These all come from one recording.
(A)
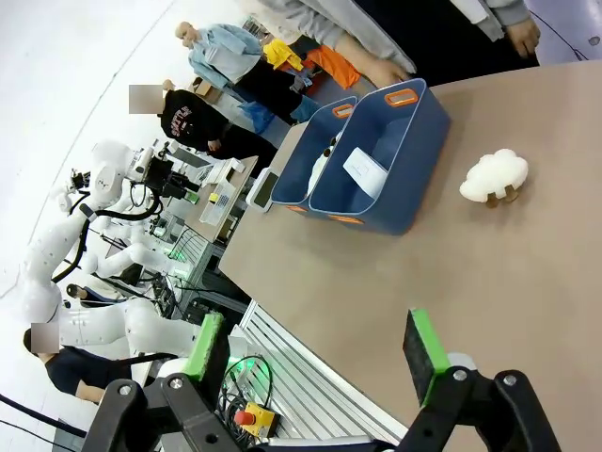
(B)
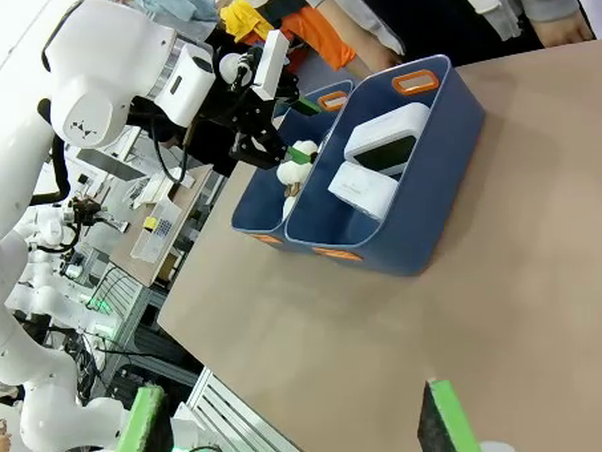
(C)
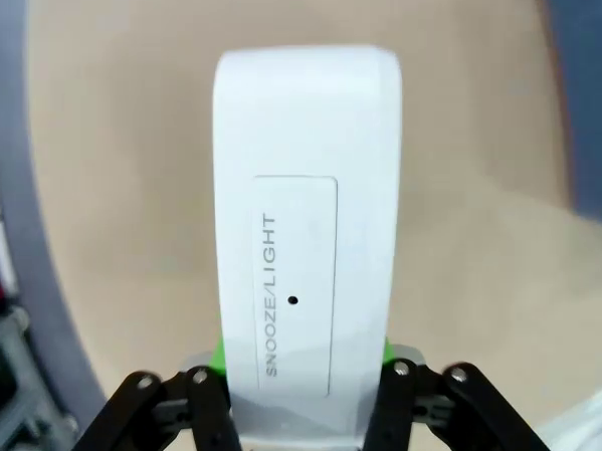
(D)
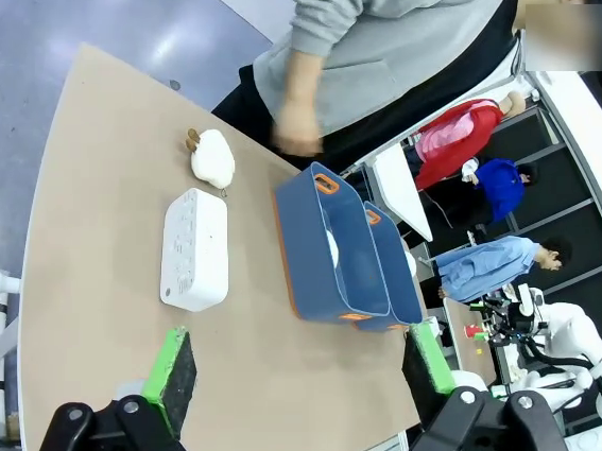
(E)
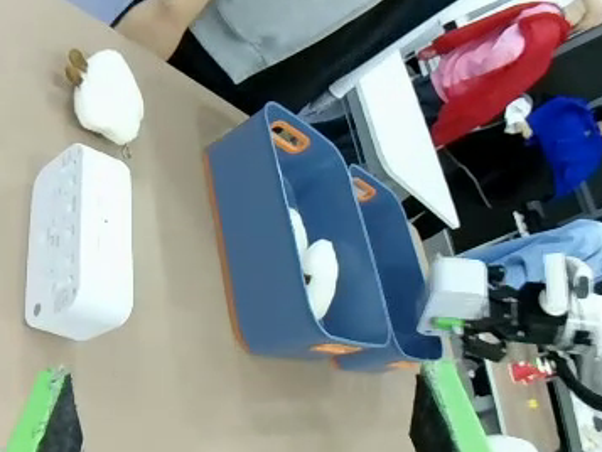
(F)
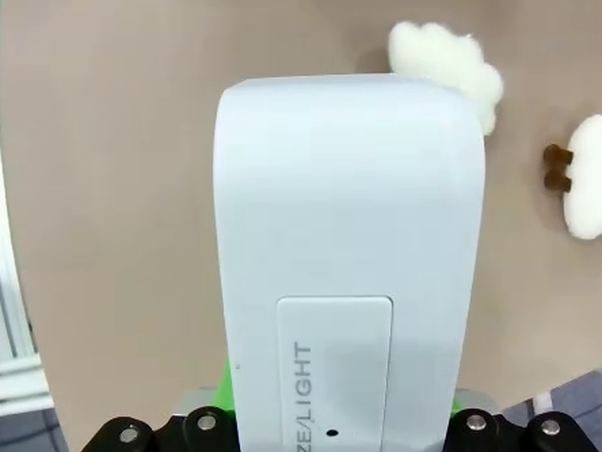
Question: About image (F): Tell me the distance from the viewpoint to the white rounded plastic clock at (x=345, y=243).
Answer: 79 mm

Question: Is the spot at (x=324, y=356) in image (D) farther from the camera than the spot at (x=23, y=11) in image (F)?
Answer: yes

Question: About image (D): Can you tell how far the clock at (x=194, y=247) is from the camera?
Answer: 395 mm

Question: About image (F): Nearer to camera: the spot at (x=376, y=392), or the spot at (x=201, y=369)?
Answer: the spot at (x=376, y=392)

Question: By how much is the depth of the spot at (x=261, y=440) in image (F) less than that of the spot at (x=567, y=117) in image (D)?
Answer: 3945 mm

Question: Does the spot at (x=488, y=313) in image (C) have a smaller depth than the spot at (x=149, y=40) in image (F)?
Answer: yes

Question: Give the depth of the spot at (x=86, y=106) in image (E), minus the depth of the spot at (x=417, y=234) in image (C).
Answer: 252 mm

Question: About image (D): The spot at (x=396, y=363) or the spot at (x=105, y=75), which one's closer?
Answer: the spot at (x=105, y=75)

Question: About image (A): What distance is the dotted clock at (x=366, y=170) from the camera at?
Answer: 565 mm

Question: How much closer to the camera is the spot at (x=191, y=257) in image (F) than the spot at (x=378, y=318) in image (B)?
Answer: 220 mm

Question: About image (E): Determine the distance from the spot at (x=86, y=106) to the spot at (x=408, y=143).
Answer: 1366 mm

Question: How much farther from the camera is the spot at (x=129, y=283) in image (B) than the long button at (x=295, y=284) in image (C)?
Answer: 2070 mm

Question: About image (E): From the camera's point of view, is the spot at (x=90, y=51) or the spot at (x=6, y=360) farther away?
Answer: the spot at (x=90, y=51)

